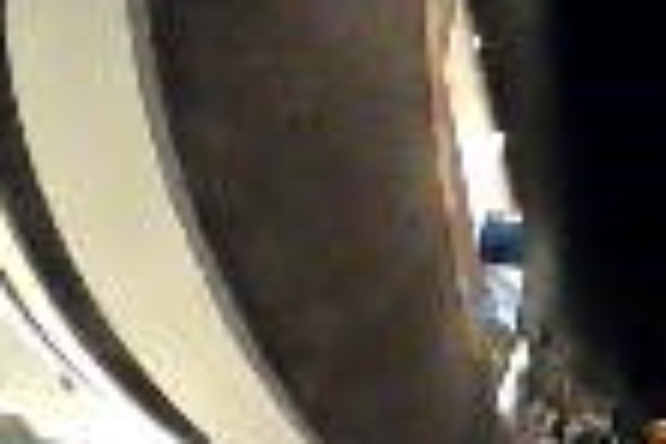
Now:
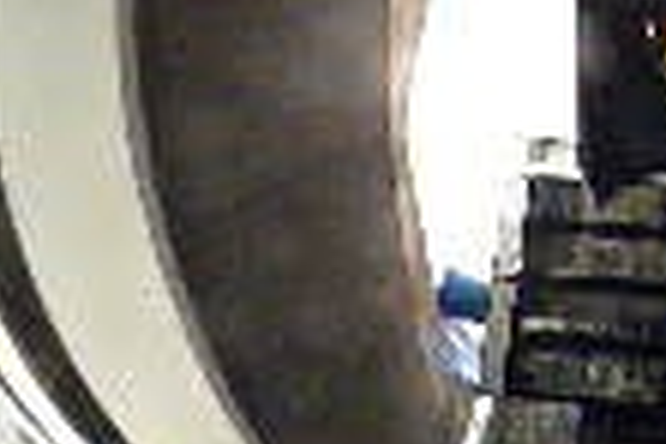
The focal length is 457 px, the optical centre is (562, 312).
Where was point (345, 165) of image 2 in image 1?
[378, 105]
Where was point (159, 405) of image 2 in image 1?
[185, 351]
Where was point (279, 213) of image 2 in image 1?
[307, 151]
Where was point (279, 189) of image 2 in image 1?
[306, 125]
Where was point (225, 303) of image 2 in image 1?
[248, 246]
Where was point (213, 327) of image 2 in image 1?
[235, 271]
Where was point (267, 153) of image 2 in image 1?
[293, 87]
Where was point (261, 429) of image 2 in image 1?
[288, 376]
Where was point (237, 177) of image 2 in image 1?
[260, 112]
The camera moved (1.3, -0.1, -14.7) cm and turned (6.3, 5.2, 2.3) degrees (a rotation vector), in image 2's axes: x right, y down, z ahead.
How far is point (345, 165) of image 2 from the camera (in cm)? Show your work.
In image 1: (378, 105)
Lens distortion: too large to triangulate
Depth by eye: about 215.7 cm
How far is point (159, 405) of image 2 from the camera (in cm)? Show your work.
In image 1: (185, 351)
Lens distortion: too large to triangulate
Depth by eye: about 170.6 cm
